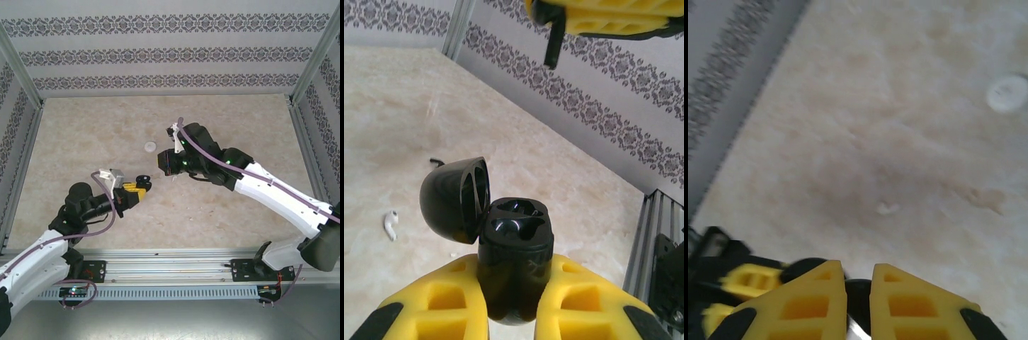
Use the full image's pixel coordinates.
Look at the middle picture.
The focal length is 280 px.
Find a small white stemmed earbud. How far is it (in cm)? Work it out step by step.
Position in the image: (388, 224)
Endpoints: (390, 210), (390, 238)
Apparent size = 238 − 210 = 28 px
Real size ≈ 3.1 cm
Depth = focal length × real size ÷ apparent size = 280 × 3.1 ÷ 28 = 31.0 cm
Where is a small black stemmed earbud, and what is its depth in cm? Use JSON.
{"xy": [553, 42], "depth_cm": 11.4}
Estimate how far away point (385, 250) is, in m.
0.28
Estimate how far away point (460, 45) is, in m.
0.87
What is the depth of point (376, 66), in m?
0.58
